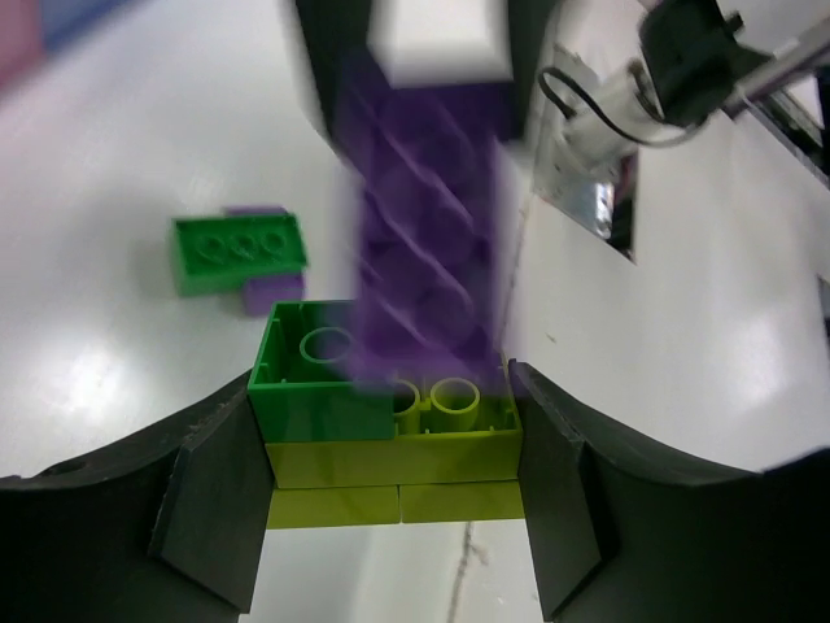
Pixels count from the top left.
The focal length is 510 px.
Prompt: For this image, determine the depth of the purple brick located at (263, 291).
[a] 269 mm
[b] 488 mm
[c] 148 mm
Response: [a]

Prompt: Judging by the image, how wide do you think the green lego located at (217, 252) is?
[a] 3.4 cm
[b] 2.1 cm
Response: [a]

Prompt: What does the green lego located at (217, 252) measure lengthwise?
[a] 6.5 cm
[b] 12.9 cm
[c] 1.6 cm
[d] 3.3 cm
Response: [a]

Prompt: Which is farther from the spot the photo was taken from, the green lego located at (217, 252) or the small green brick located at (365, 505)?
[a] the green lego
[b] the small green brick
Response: [a]

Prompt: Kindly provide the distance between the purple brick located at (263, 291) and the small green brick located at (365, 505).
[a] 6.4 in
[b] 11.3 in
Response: [a]

